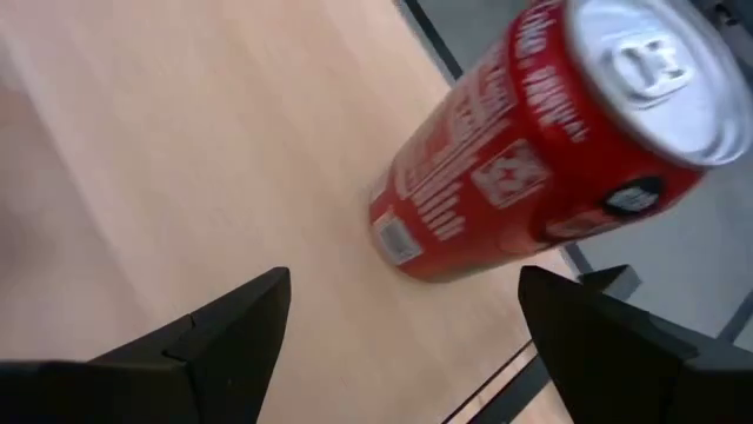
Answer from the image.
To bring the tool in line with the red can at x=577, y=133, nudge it right.
